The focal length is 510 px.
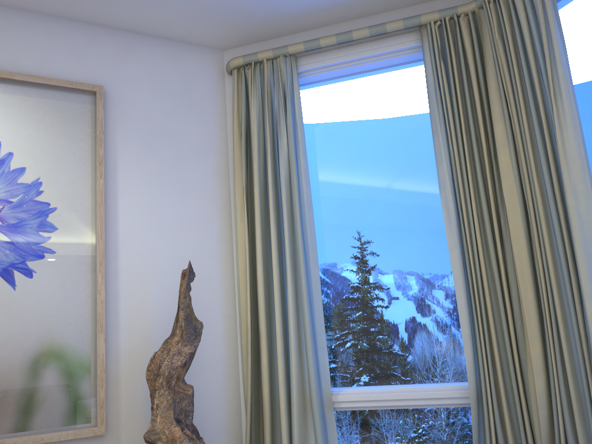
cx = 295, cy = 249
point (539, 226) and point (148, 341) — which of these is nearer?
point (539, 226)

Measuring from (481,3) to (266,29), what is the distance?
0.96 metres

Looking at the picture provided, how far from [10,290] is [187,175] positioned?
0.88m

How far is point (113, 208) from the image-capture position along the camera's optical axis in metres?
2.19

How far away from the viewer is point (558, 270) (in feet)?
6.11

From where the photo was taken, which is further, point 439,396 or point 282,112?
point 282,112

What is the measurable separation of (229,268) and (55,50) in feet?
3.95

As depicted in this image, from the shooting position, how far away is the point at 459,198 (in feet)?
6.95

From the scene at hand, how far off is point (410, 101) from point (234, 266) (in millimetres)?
1113

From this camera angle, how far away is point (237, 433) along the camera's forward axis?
2.26 meters

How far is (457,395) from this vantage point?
2.04 meters

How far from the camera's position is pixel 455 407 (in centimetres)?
205

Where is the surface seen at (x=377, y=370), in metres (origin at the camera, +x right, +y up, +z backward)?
(0.35, -0.52, -2.21)

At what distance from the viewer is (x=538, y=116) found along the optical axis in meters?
1.93

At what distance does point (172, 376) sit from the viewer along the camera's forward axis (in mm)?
1951

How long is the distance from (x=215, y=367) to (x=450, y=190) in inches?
49.8

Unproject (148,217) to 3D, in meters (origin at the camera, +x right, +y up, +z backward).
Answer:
(-0.65, 0.14, -2.25)

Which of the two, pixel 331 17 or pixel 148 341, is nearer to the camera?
pixel 148 341

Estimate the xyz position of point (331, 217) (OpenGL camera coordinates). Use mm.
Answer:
(165, 150, -2373)

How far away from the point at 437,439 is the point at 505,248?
0.81 metres

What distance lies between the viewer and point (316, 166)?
243cm
